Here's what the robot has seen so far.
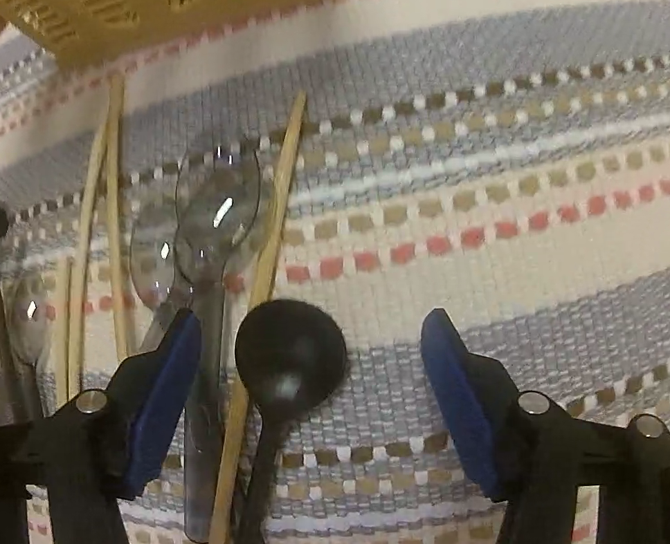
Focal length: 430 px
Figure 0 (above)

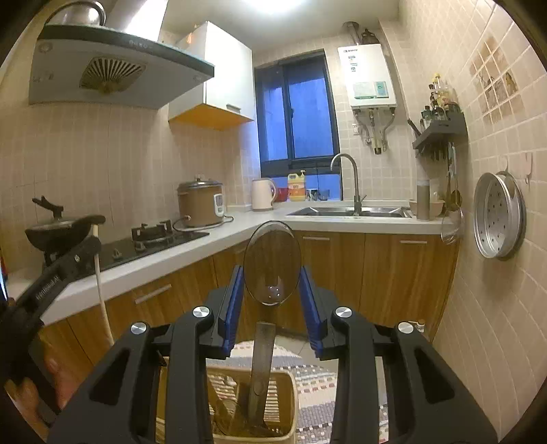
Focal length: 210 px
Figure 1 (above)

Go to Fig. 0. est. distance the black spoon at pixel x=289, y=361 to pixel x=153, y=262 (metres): 0.08
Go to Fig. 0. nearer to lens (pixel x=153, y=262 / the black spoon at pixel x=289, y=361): black spoon at pixel x=289, y=361
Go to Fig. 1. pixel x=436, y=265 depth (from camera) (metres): 0.79
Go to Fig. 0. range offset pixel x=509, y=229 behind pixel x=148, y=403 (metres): 0.07
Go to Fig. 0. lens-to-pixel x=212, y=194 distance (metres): 0.17
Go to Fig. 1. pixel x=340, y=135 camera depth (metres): 1.44
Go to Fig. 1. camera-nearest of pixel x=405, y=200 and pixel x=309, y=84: pixel x=405, y=200
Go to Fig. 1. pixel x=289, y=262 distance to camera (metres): 0.13
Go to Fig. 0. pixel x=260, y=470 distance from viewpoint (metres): 0.15
